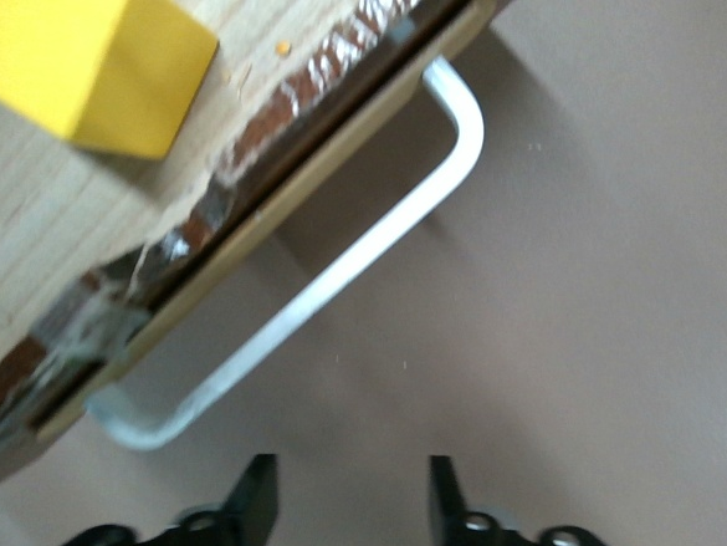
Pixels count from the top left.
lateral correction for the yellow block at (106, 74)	Left
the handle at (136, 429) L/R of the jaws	Left
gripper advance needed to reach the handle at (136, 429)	0.6 cm
